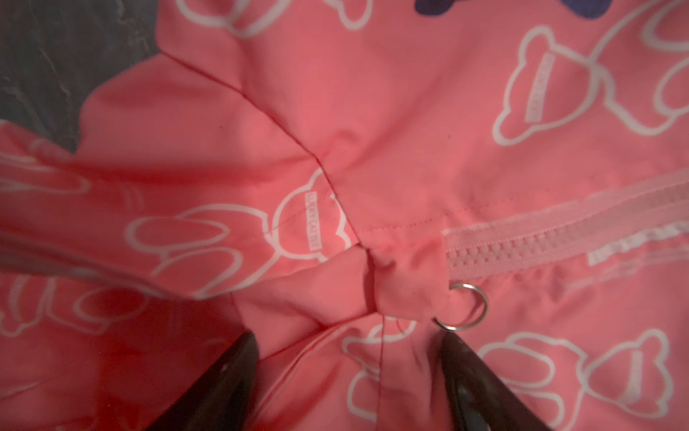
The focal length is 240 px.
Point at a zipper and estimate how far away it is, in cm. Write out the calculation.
Location: (537, 238)
Endpoints: (564, 204), (577, 255)
Apparent size = sqrt((577 - 564)^2 + (255 - 204)^2) = 53 px
Real size: about 1.7 cm
Distance from the camera = focal length * real size / apparent size = 240 * 1.7 / 53 = 7.7 cm
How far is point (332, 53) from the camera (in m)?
0.075
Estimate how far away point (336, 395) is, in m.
0.087
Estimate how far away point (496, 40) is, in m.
0.074
